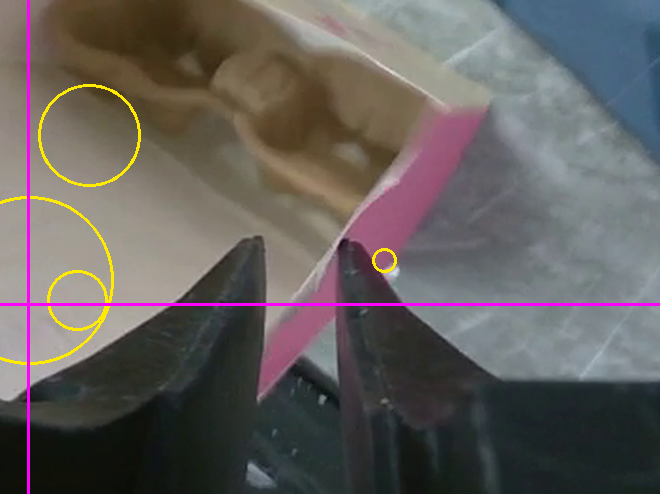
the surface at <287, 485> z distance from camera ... 452 mm
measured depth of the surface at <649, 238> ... 386 mm
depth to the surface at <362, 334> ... 96 mm
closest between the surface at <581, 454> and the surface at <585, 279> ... The surface at <581, 454>
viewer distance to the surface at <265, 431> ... 450 mm
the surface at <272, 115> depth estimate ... 344 mm
